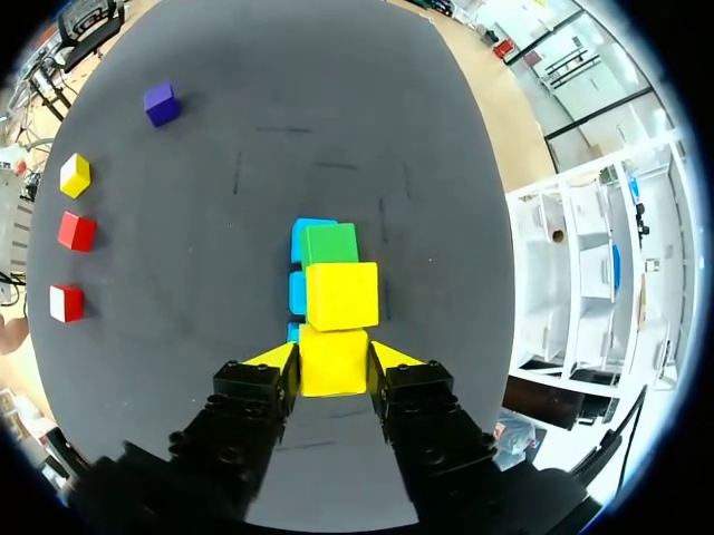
Report the depth value at the spot at <258, 341>. Use centimeters. Answer in a sentence. The picture puts the spot at <258, 341> at a depth of 17.1 cm.
how far away is the green cubes @ <331, 241> from the camera in this shot
Use centimeters. Answer in a sentence. The distance from the camera to the green cubes @ <331, 241> is 13.6 cm.
At what distance from the camera does the placed yellow cube @ <343, 294> appear, in centimeters? Answer in a sentence. The placed yellow cube @ <343, 294> is at a depth of 10.4 cm.
Depth-wise, which is further back, the held yellow cube @ <333, 378> or the spot at <387, 313>? Answer in a sentence. Of the pair the held yellow cube @ <333, 378> and the spot at <387, 313>, the one farther out is the spot at <387, 313>.
I need to know which of the spot at <306, 376> and the spot at <166, 352> is farther from the camera. Answer in a sentence. Comparing how far the spot at <306, 376> and the spot at <166, 352> are from the camera, the farther is the spot at <166, 352>.
